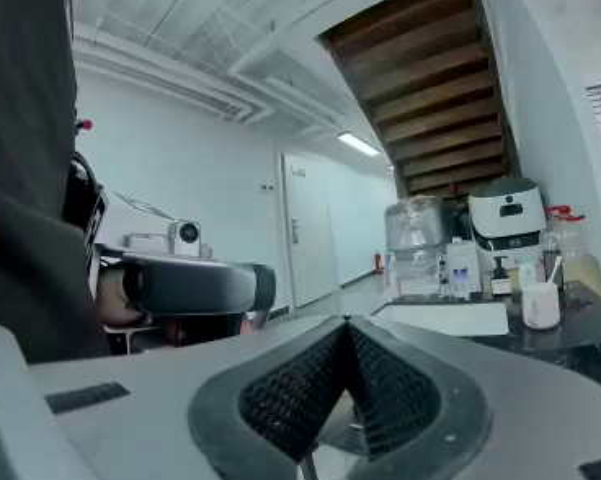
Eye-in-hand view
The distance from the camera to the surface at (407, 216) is 6.2 feet.
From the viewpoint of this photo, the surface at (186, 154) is 7.4 feet away.
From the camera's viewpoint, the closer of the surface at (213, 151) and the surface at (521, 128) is the surface at (521, 128).
